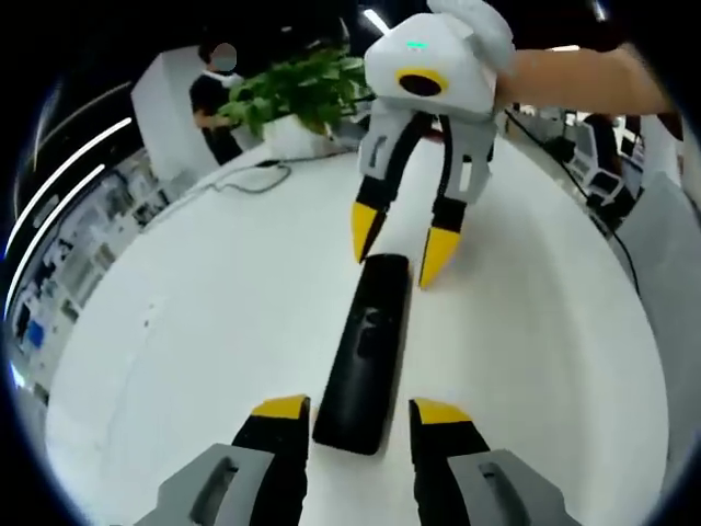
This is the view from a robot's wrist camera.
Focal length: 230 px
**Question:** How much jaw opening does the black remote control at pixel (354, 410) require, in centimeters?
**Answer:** 3.9 centimeters

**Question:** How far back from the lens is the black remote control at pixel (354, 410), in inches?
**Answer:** 4.7 inches

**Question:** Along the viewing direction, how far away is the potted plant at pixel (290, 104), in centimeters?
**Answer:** 37.8 centimeters

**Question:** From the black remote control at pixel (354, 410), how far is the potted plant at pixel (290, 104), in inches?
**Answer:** 21.6 inches

